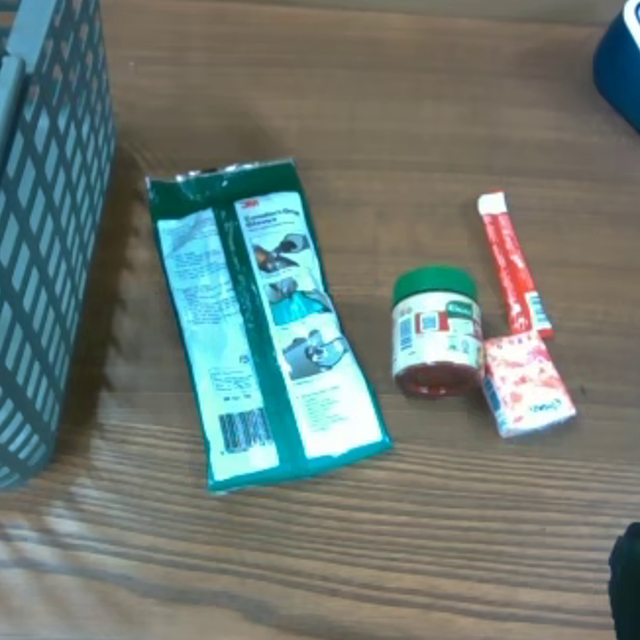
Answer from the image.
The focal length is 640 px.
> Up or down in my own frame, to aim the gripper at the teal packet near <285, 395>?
down
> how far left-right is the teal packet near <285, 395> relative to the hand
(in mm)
4 right
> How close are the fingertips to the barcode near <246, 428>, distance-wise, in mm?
380
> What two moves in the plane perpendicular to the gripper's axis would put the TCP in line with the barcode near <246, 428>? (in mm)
25 left, then 196 down
